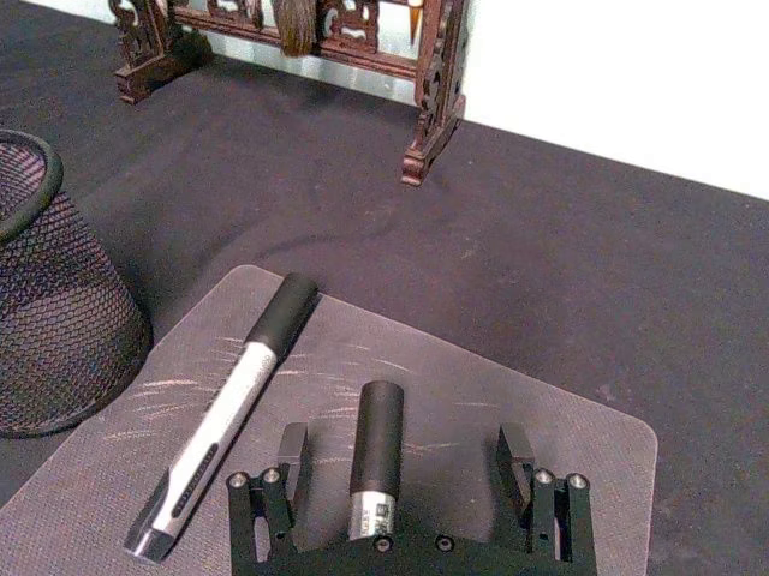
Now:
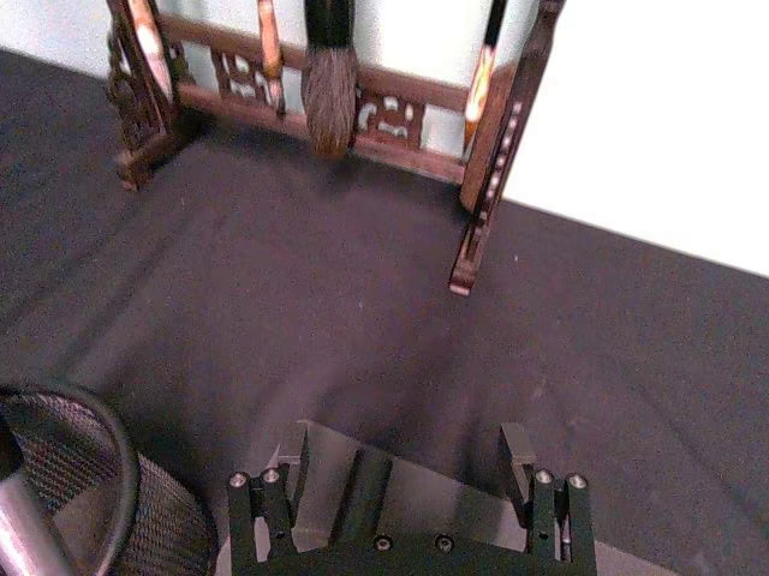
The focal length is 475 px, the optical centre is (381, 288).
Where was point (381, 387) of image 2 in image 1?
[326, 245]
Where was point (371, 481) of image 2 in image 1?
[299, 294]
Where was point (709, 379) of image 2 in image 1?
[639, 256]
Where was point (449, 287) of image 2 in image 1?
[402, 178]
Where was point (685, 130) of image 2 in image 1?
[615, 30]
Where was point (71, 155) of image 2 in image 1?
[81, 77]
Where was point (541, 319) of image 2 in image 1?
[484, 205]
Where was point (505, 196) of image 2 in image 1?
[465, 117]
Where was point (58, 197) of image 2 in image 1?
[64, 105]
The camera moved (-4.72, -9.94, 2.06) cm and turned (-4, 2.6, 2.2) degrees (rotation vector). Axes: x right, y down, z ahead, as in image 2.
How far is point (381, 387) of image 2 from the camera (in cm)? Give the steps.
Match in image 1: (326, 245)
Lens distortion: small
Corrected for the turn = (326, 245) rotated by (4, -2.6, -2.2) degrees = (301, 214)
Shift in y = 214 − 387 = -173 px
Pixels from centre = 214 − 288 = -74 px
Depth = (focal length × move down − pixels from centre × move ahead) ÷ shift = (475 × (-9.94) − (-74) × 2.06) ÷ (-173) = (-4721.5 − (-152.44)) ÷ (-173) = -4569.06 ÷ (-173) = 26.4 cm
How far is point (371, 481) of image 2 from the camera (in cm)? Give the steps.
Match in image 1: (299, 294)
Lens distortion: small
Corrected for the turn = (299, 294) rotated by (4, -2.6, -2.2) degrees = (276, 264)
Shift in y = 264 − 481 = -217 px
Pixels from centre = 264 − 288 = -24 px
Depth = (focal length × move down − pixels from centre × move ahead) ÷ shift = (475 × (-9.94) − (-24) × 2.06) ÷ (-217) = (-4721.5 − (-49.44)) ÷ (-217) = -4672.06 ÷ (-217) = 21.5 cm
